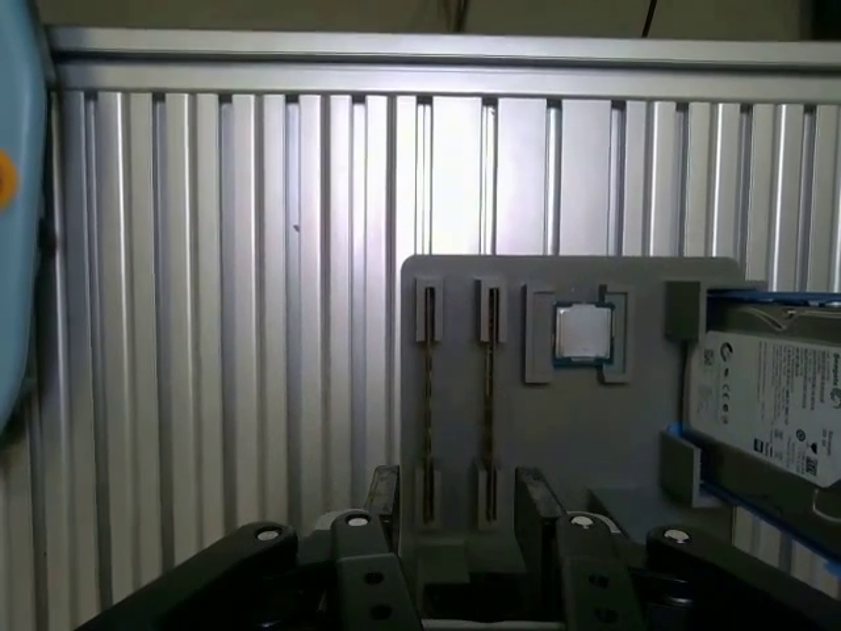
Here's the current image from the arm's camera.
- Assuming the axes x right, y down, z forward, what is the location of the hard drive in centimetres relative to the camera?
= (16.3, 3.5, 24.0)
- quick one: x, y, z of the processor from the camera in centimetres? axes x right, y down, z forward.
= (9.3, 0.7, 30.1)
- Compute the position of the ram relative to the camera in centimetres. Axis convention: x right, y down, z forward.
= (4.1, 3.6, 31.0)
